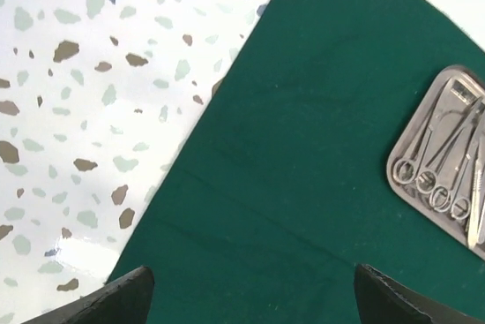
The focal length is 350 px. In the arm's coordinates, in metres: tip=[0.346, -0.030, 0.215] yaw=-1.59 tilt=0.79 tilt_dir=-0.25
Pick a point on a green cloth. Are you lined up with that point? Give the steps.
Green cloth: at (276, 198)
Spot straight below the gripper: (216, 222)
Gap right in the image: about 0.062 m
Gap up in the image: about 0.024 m
Image right, in the arm's axes = (cos(yaw), sin(yaw)) = (cos(-1.59), sin(-1.59)) = (-0.019, -1.000)
Image up, in the arm's axes = (-sin(yaw), cos(yaw)) = (1.000, -0.019)
Move = gap right * image right + gap up * image up = 0.062 * (-0.019, -1.000) + 0.024 * (1.000, -0.019) = (0.023, -0.062) m
Target = tip + move = (0.346, -0.030) + (0.023, -0.062) = (0.369, -0.092) m
Distance to move = sqrt(0.023^2 + (-0.062)^2) = 0.066 m
Lined up (within 0.02 m)? 0.066 >= 0.02, so no
